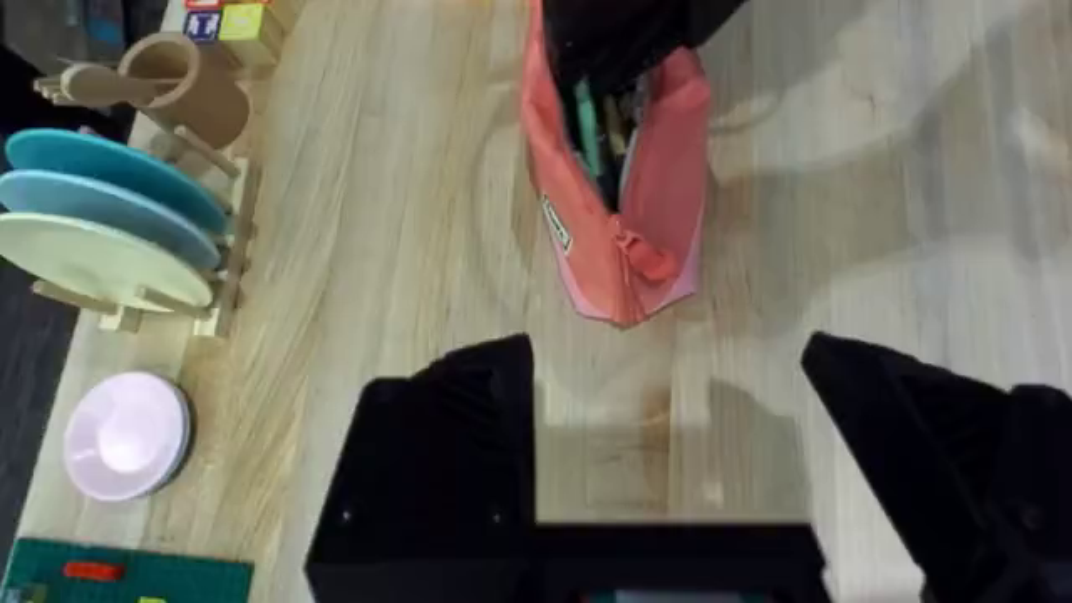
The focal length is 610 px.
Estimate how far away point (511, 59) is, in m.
0.436
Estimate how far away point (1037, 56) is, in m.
0.390
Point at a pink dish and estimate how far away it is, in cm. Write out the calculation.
Location: (126, 439)
Endpoints: (128, 372), (128, 499)
Span in pixels = 499 - 372 = 127 px
True span ≈ 7.9 cm
Depth = focal length · true span / span in pixels = 610 · 7.9 / 127 = 37.9 cm
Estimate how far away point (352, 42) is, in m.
0.457
